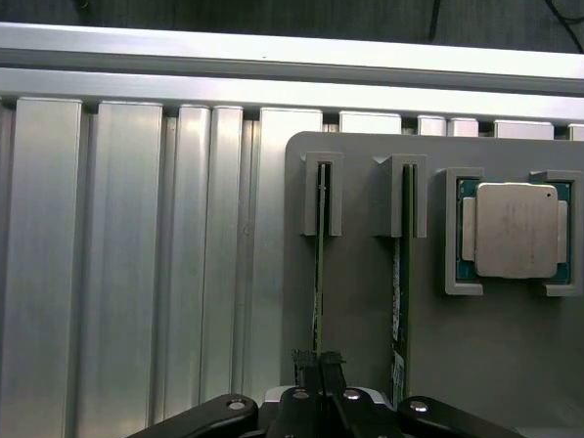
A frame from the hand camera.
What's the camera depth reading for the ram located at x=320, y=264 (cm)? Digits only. 16.1
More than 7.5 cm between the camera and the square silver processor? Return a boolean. True
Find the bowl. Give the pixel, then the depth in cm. No bowl in this image
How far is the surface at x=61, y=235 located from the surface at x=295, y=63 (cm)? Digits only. 14.3
